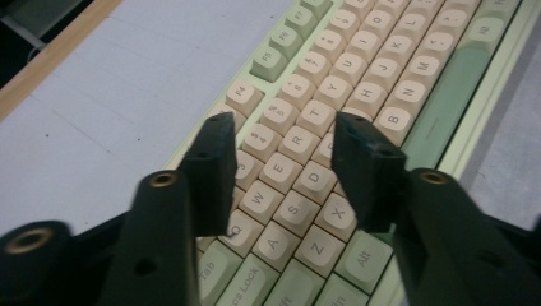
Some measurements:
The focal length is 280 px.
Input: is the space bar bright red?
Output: no, it's green
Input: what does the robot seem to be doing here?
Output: it seems to be reaching toward the keyboard, maybe to press a key.
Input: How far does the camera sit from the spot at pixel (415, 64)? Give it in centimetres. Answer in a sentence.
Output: The estimated depth of the spot at pixel (415, 64) from the camera is 15.3 cm.
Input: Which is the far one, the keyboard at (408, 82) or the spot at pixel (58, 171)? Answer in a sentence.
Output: Comparing how far the keyboard at (408, 82) and the spot at pixel (58, 171) are from the camera, the farther is the spot at pixel (58, 171).
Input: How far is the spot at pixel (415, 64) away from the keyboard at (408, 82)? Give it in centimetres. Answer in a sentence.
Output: The direct distance between the spot at pixel (415, 64) and the keyboard at (408, 82) works out to 1.3 cm.
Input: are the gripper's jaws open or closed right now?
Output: they're open
